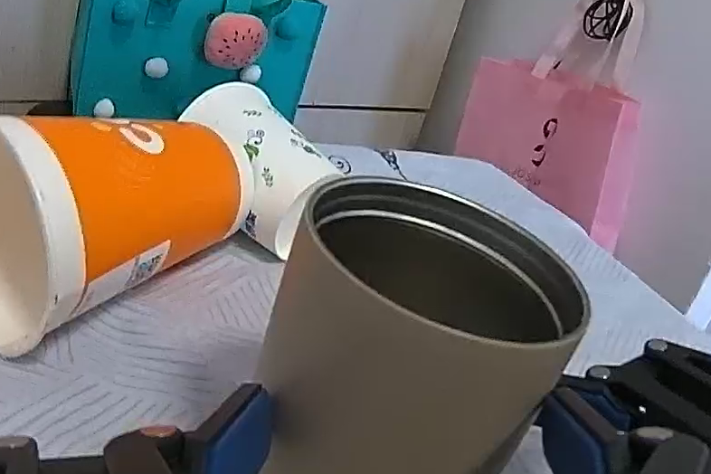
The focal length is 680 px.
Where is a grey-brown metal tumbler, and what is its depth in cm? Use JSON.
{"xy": [419, 355], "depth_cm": 13.1}
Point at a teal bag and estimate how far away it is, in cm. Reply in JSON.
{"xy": [193, 18], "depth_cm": 73.2}
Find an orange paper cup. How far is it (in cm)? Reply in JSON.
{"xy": [77, 217], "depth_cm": 20.7}
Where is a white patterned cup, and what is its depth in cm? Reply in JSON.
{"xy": [265, 164], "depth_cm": 32.4}
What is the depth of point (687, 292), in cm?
91.0
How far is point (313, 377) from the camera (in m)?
0.144
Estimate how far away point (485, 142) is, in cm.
110.9
